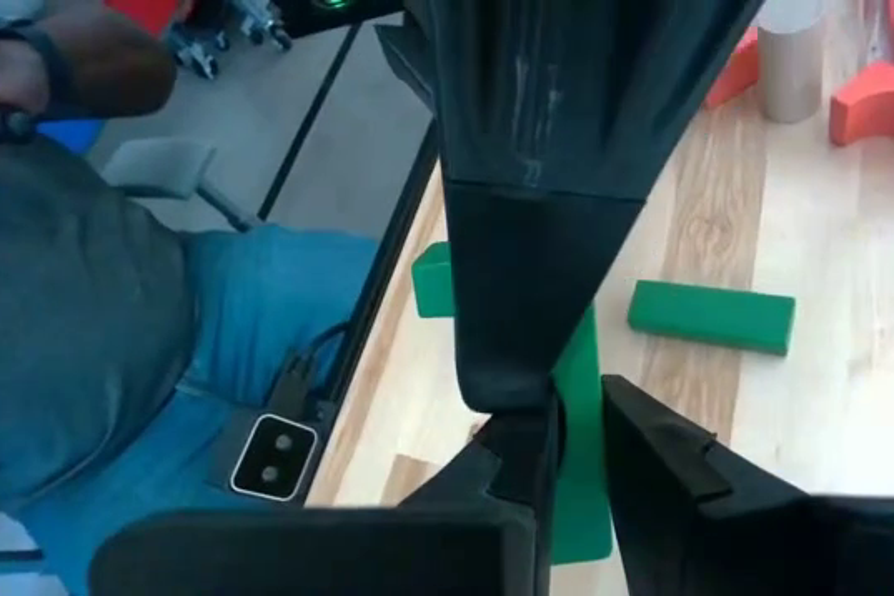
Measured across, the green bar at [723, 317] comes to 2.6 centimetres.
At full length, the green bar at [723, 317] measures close to 7.3 centimetres.
